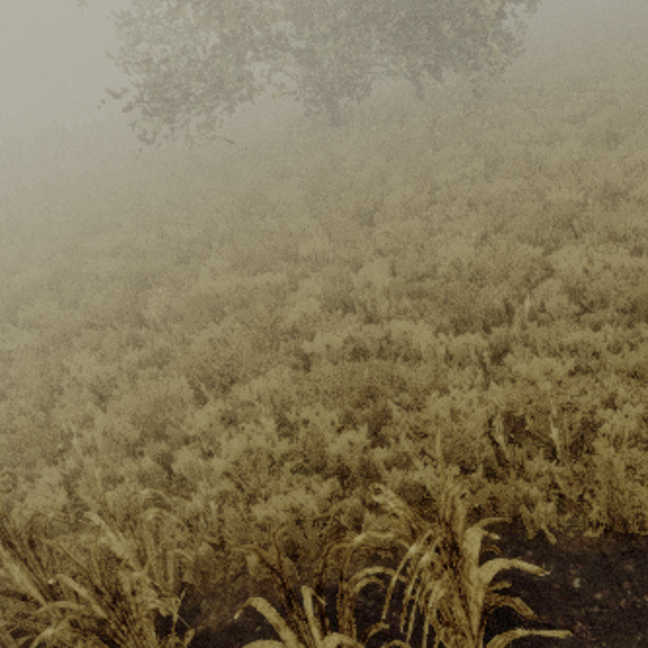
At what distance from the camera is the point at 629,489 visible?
13.6ft

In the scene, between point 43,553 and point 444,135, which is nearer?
point 43,553

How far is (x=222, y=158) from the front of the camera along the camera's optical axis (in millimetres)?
20873

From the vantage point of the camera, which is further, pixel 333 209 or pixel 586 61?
pixel 586 61

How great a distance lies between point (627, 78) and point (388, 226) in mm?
12723

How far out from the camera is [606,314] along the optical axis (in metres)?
6.53

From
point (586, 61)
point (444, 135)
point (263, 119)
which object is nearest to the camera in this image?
point (444, 135)

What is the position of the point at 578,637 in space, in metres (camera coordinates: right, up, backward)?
(1.64, -2.00, -3.81)

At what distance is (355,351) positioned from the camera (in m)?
7.88

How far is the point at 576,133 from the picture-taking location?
13.8 meters

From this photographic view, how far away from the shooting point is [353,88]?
19882mm

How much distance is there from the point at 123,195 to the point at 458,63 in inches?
402

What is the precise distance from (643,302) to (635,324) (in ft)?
0.81

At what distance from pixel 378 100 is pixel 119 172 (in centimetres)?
1012

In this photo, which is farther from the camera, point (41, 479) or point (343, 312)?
point (343, 312)

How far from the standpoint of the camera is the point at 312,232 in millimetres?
11449

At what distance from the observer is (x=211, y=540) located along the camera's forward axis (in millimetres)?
5115

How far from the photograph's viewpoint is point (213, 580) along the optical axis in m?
5.13

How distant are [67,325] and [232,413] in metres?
4.06

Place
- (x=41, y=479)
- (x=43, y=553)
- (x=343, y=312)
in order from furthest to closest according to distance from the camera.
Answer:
(x=343, y=312) > (x=41, y=479) > (x=43, y=553)
